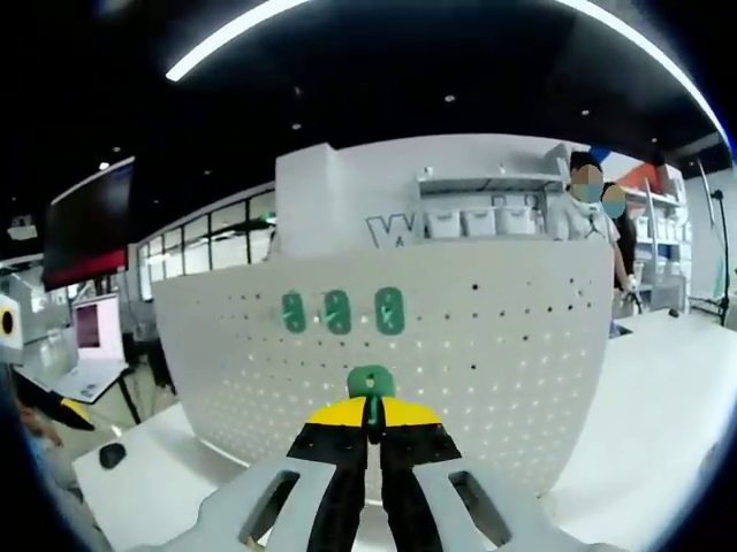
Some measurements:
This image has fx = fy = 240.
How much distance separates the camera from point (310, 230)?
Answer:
Close to 261.3 centimeters.
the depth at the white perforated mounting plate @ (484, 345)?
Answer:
Depth: 20.7 centimeters.
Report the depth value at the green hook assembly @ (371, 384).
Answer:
Approximately 12.3 centimeters.
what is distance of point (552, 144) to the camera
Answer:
Depth: 202.6 centimeters.
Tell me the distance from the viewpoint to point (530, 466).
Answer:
Looks like 20.2 centimeters.
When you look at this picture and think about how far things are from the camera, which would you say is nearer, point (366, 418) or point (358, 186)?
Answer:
Point (366, 418), it seems.
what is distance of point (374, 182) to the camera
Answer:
About 266.4 centimeters.
